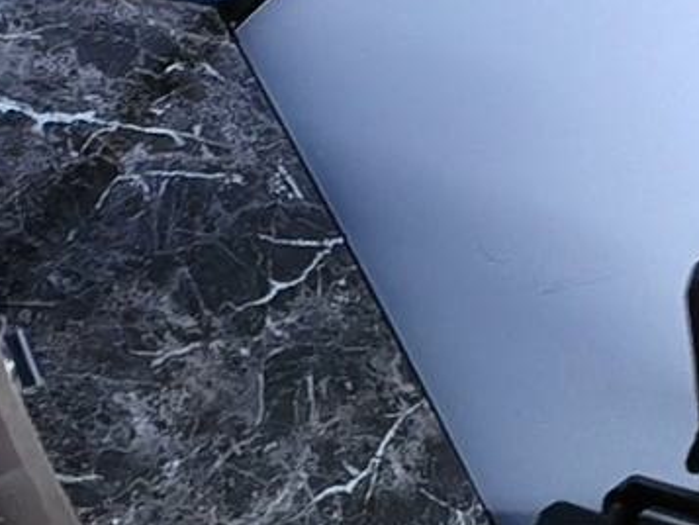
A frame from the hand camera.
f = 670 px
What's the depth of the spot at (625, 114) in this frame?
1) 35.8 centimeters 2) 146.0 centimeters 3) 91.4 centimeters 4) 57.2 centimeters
4)
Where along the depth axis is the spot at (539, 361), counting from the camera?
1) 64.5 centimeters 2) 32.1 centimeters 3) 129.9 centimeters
1)
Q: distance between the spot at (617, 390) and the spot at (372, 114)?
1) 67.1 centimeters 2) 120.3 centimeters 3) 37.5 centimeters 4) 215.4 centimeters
3)
